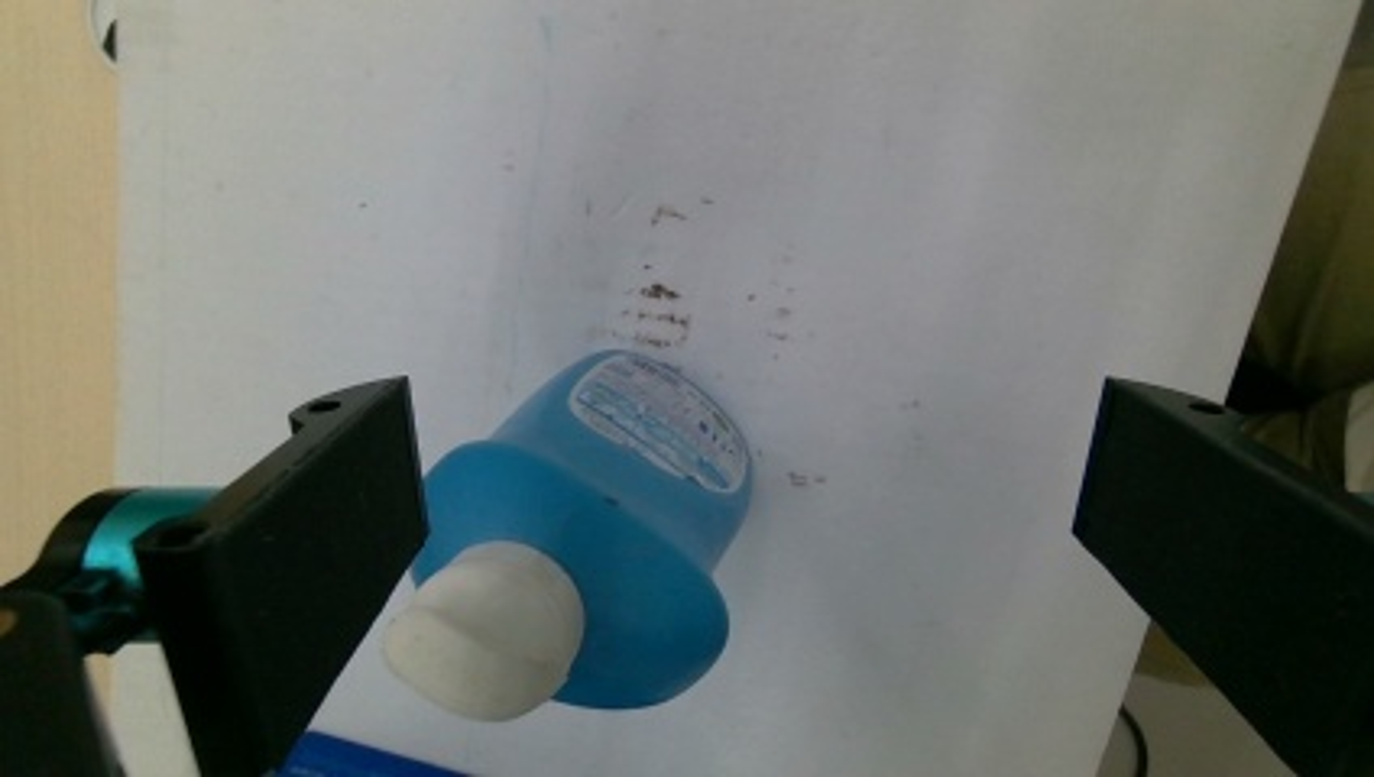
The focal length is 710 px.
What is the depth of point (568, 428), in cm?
19.2
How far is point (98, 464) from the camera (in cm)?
37.1
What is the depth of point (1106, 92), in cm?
27.2
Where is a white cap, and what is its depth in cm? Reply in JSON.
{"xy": [484, 639], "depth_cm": 12.4}
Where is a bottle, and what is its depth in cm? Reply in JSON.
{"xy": [588, 506], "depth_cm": 15.6}
